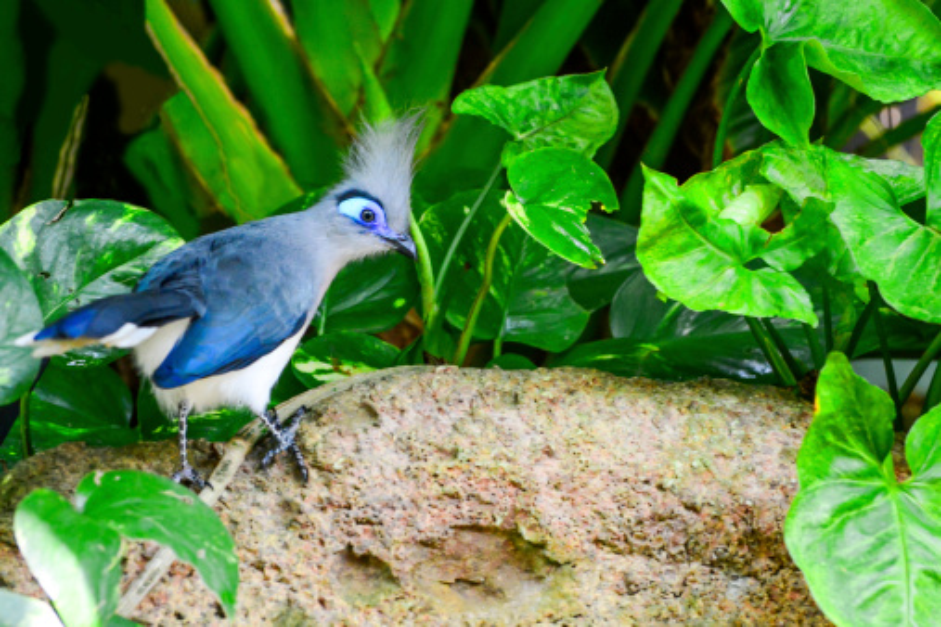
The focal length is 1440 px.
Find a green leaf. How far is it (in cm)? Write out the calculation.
Pixel: (709, 258)
Edge pixels: (644, 212), (815, 323)
Size in the image = √((815 − 644)² + (323 − 212)²) = 204 px
Actual size ≈ 11.5 cm
Distance = focal length × actual size ÷ size in the image = 1440 × 11.5 ÷ 204 = 81.2 cm
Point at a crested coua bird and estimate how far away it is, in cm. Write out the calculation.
Pixel: (247, 292)
Edge pixels: (143, 373), (411, 173)
Size in the image = √((411 − 143)² + (373 − 173)²) = 334 px
Actual size ≈ 19.0 cm
Distance = focal length × actual size ÷ size in the image = 1440 × 19.0 ÷ 334 = 81.9 cm
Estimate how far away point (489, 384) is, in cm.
87.0
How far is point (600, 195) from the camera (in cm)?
88.0
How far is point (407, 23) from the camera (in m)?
1.080
